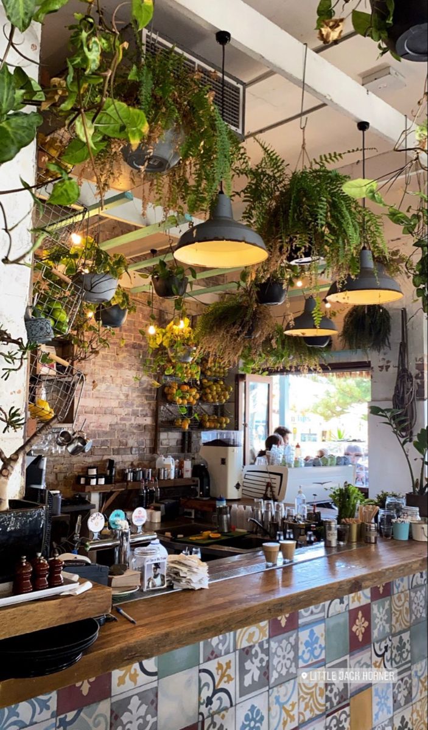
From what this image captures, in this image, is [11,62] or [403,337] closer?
[11,62]

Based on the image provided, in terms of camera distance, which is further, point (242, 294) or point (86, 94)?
point (242, 294)

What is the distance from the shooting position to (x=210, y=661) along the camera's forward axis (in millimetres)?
2031

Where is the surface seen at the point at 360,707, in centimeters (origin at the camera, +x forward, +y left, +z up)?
(258, -65, -153)

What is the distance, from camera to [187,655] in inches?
77.4

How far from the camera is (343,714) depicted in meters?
2.50

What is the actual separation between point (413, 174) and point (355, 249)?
166cm

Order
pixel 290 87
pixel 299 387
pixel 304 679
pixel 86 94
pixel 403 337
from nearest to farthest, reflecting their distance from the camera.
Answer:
pixel 86 94 < pixel 304 679 < pixel 290 87 < pixel 403 337 < pixel 299 387

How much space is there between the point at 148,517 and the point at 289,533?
1.90 meters

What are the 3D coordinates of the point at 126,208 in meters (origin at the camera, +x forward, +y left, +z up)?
(3.92, 0.59, 1.06)

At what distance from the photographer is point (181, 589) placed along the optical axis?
7.20 feet

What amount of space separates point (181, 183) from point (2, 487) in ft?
4.69

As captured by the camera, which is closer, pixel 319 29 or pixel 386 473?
pixel 319 29

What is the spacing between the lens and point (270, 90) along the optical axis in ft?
10.6

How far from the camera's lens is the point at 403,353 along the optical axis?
475 cm

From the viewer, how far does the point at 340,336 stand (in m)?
5.34

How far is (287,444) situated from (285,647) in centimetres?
485

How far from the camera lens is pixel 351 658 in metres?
2.58

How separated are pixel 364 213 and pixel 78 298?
134 centimetres

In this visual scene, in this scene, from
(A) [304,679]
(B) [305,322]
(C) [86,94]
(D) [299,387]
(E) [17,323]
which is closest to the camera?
(C) [86,94]

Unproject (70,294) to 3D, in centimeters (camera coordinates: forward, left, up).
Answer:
(237, 59, 29)

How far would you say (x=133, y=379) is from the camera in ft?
21.2

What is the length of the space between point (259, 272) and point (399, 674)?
2.08 metres
